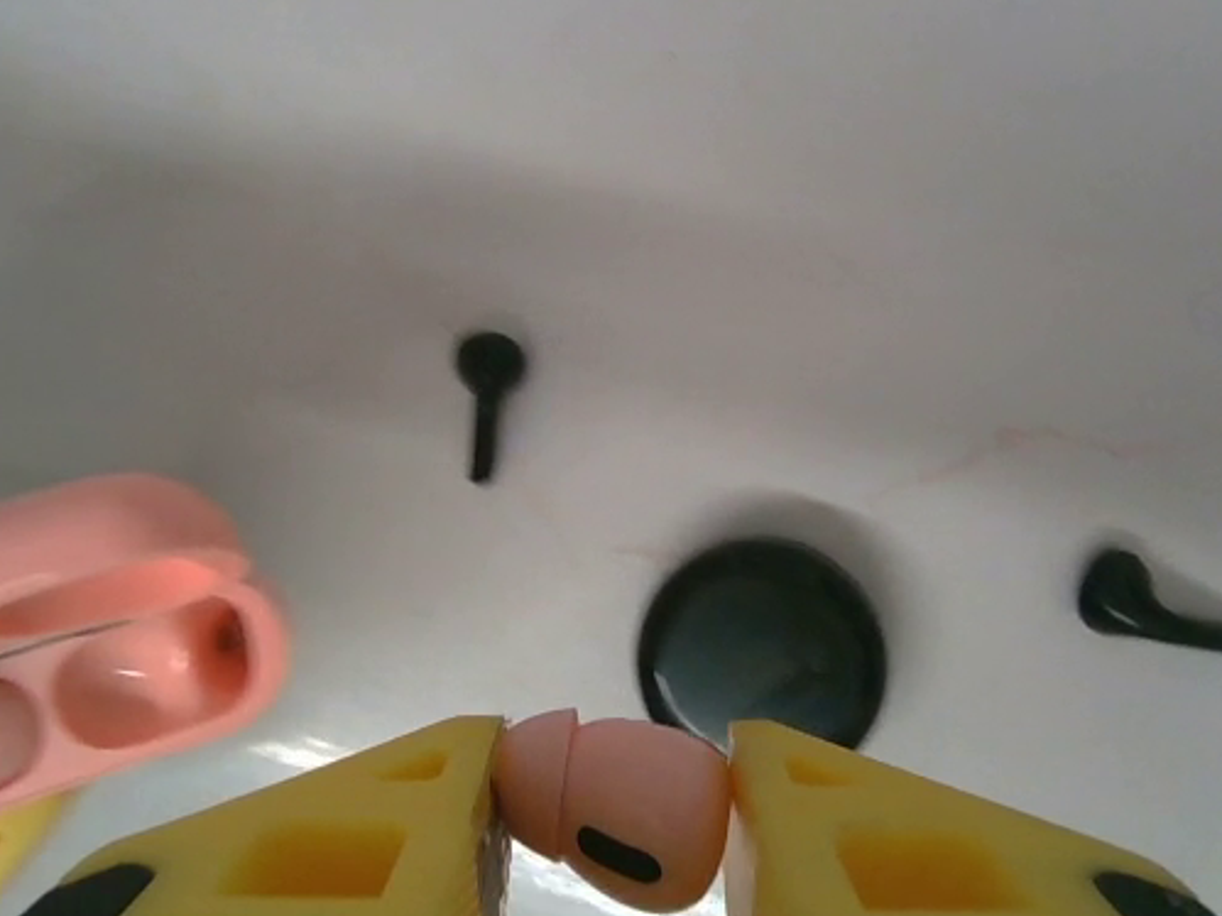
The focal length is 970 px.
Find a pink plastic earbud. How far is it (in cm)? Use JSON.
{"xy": [618, 797], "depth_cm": 8.2}
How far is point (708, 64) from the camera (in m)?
0.21
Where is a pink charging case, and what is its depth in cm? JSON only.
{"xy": [30, 645], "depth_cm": 11.5}
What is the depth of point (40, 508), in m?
0.11
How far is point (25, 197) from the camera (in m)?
0.24
